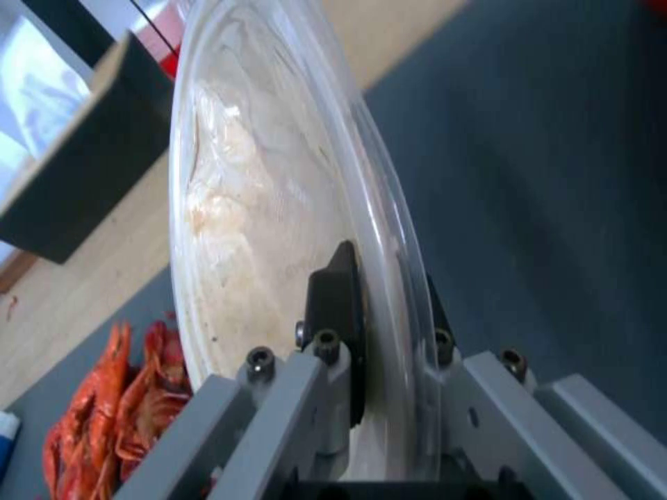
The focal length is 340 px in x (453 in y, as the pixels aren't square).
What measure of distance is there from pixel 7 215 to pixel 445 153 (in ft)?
1.737

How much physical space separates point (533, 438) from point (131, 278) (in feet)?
1.223

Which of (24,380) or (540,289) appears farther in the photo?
(24,380)

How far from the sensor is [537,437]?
0.213ft

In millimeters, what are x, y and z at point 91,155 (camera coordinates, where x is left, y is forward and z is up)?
(307, 414, 88)

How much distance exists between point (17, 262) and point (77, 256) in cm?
21.8

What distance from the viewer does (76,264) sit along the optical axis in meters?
0.424

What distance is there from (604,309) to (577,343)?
0.016m

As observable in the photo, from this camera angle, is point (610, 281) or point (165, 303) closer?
point (610, 281)

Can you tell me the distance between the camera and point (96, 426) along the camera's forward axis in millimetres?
227

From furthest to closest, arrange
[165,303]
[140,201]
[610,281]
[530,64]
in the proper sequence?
[140,201], [165,303], [530,64], [610,281]

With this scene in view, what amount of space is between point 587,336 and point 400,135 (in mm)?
143

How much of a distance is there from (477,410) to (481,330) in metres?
0.095

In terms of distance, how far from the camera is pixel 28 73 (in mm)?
389

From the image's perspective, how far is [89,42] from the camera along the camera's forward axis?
49.3 cm

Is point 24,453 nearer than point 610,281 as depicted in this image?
No

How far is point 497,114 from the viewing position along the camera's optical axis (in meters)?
0.203

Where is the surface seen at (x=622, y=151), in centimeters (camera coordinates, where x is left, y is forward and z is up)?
(-13.6, 16.0, 3.5)

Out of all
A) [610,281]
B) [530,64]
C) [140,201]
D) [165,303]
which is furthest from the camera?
[140,201]

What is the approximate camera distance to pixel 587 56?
186 mm

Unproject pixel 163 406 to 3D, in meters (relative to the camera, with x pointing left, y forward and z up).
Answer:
(0.113, 0.218, -0.078)

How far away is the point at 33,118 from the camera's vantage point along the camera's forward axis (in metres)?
0.414

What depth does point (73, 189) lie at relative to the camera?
1.417ft
